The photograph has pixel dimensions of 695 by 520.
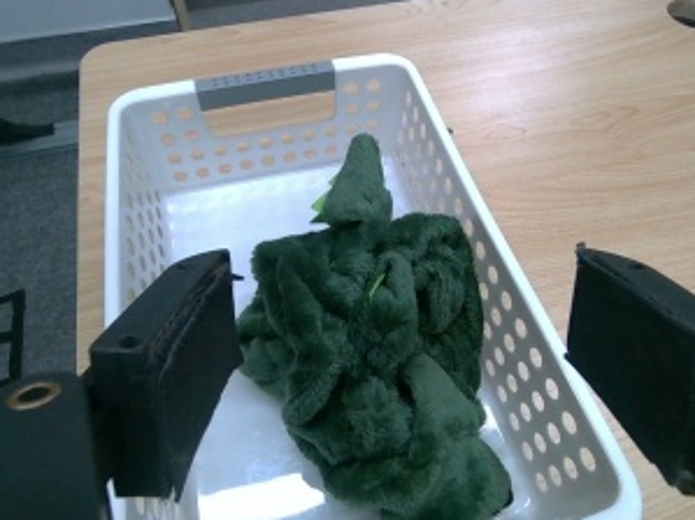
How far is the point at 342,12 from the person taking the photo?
0.449m

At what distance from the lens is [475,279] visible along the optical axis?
24.6cm

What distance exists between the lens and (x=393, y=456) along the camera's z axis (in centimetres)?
19.2

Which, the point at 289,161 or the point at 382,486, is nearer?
the point at 382,486

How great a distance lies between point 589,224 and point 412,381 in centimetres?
19.2

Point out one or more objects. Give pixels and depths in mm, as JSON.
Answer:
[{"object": "green fuzzy cloth", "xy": [382, 358], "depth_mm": 182}, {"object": "white basket", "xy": [440, 170], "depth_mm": 268}]

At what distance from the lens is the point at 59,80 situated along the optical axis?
4.238ft

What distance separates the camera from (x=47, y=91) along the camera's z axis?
4.169 feet

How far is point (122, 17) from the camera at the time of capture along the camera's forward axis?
1.290 m

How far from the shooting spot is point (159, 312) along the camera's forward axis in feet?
0.247

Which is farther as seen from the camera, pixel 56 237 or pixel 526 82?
pixel 56 237

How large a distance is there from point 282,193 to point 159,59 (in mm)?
181

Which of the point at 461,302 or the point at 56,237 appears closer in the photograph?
the point at 461,302

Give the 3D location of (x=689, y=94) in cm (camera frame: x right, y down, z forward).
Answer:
(27.6, -13.4, 40.0)

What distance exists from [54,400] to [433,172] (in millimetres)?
240

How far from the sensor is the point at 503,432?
24.9 cm

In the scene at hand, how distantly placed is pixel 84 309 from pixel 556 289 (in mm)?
274

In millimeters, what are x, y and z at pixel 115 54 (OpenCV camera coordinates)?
(-191, -169, 412)
